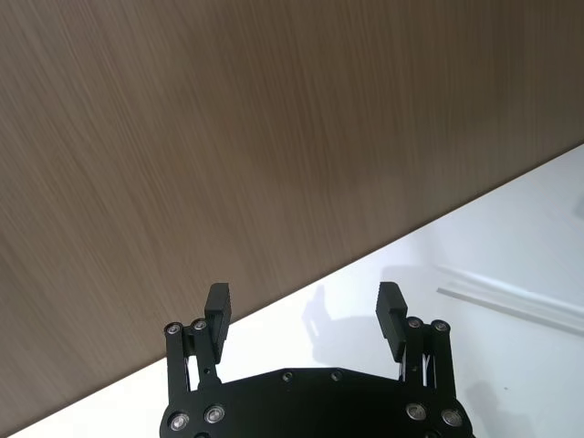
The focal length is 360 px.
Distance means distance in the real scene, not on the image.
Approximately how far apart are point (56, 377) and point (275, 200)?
28.3 cm

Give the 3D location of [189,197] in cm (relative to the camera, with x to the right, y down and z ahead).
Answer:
(-10.1, -2.3, 35.5)

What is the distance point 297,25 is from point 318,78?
54mm

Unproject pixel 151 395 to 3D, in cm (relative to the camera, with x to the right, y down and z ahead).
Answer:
(-13.8, 17.3, 35.2)

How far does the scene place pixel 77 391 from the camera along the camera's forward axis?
36.6cm

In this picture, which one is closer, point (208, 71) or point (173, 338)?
point (173, 338)

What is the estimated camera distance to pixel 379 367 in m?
0.31

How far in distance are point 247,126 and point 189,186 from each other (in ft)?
0.27

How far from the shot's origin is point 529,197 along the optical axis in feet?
1.61

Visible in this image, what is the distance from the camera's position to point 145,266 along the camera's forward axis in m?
0.36

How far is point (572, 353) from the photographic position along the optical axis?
27.6cm

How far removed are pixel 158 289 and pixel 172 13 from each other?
0.26 metres

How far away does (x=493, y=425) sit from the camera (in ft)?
0.80

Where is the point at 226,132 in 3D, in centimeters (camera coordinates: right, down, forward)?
(-6.3, -8.6, 35.1)

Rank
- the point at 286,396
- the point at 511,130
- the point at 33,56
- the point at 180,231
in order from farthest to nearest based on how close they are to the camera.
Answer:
the point at 511,130, the point at 180,231, the point at 33,56, the point at 286,396

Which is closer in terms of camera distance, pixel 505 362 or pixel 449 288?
pixel 505 362

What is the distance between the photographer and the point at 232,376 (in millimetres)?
347

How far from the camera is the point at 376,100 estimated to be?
0.41m

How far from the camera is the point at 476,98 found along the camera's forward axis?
472mm

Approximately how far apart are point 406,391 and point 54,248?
32.2 cm

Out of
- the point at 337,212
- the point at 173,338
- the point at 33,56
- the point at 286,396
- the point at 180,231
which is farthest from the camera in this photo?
the point at 337,212

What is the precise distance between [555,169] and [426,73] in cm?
28.3

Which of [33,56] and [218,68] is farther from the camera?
[218,68]
